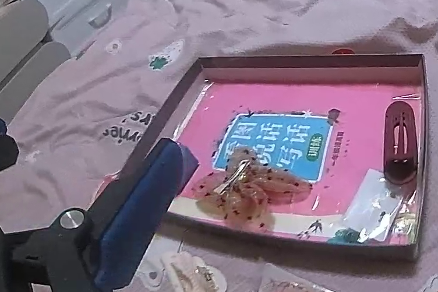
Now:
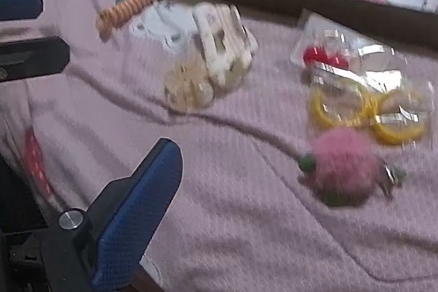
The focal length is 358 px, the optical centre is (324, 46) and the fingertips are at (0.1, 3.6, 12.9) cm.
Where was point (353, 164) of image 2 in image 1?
out of view
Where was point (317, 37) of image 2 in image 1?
[276, 285]
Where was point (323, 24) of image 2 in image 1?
[280, 273]
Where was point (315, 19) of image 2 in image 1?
[272, 268]
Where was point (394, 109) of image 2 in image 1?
out of view
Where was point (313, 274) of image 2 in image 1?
out of view
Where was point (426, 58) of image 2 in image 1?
[386, 278]
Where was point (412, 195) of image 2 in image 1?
out of view
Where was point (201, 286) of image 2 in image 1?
out of view
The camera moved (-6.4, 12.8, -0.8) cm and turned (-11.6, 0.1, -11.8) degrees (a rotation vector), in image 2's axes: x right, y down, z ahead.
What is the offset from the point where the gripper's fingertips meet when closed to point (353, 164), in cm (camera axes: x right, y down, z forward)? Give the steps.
Same point in image 1: out of view, so can't triangulate
Estimated depth ≈ 18.3 cm
Right of the camera ≈ 1.5 cm
Down from the camera ≈ 6.3 cm
From the fingertips = (right, down, depth) - fingertips = (1.5, 6.3, 18.3) - (0.1, 3.6, 12.9) = (1.4, 2.7, 5.4) cm
Between the fingers? no
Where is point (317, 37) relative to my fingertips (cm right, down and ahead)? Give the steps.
Same point in image 1: (276, 285)
Lens distortion: too large to triangulate
Estimated depth ≈ 26.5 cm
Right of the camera = (x - centre x) × depth / focal length = (317 - 324) × 26.5 / 358 = -0.5 cm
Down from the camera = (y - centre y) × depth / focal length = (37 - 46) × 26.5 / 358 = -0.7 cm
From the fingertips = (right, down, depth) - fingertips = (-0.5, -0.7, 26.5) - (0.1, 3.6, 12.9) = (-0.6, -4.3, 13.6) cm
Between the fingers? no
